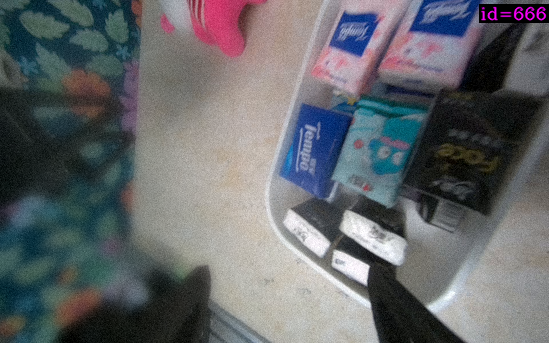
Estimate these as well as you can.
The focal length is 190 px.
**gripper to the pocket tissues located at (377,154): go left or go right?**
right

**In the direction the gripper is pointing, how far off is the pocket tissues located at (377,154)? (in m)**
0.070

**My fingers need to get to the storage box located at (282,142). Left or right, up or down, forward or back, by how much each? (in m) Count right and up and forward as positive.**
(+0.000, +0.027, +0.109)

